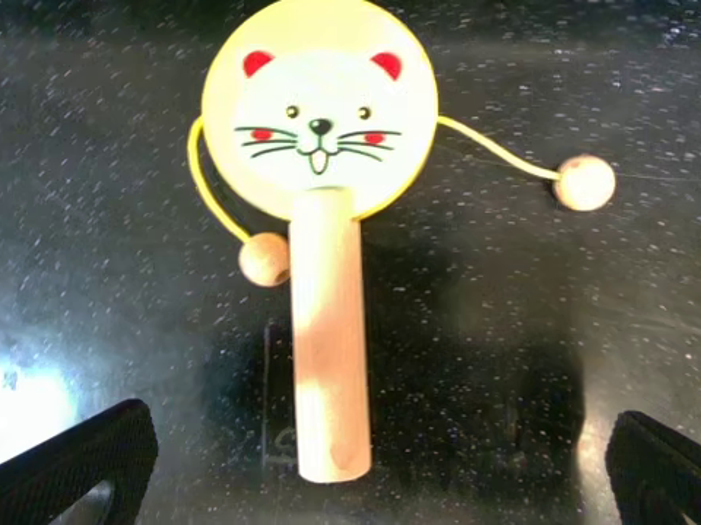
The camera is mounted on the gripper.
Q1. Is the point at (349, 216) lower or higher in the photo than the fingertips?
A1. higher

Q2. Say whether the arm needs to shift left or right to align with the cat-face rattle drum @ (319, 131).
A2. left

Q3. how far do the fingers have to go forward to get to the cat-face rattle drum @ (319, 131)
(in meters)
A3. 0.036

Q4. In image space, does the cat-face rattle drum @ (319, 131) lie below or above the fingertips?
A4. above

